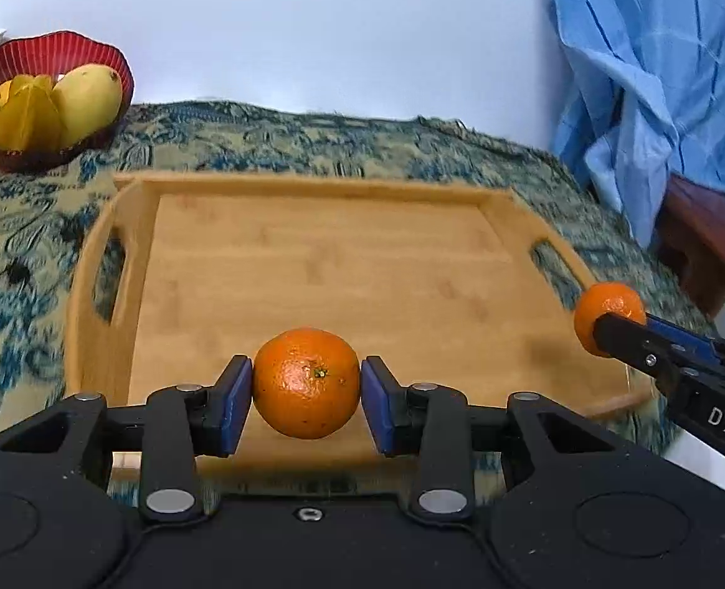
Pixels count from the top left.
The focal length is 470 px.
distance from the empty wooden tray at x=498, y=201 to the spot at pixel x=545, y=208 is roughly 11.8 cm
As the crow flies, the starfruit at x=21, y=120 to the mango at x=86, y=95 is 7.4 cm.
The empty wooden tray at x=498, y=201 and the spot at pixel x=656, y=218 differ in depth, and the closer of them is the empty wooden tray at x=498, y=201.
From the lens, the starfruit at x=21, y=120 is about 32.7 cm away.
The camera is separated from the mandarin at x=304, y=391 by 13.4 cm.
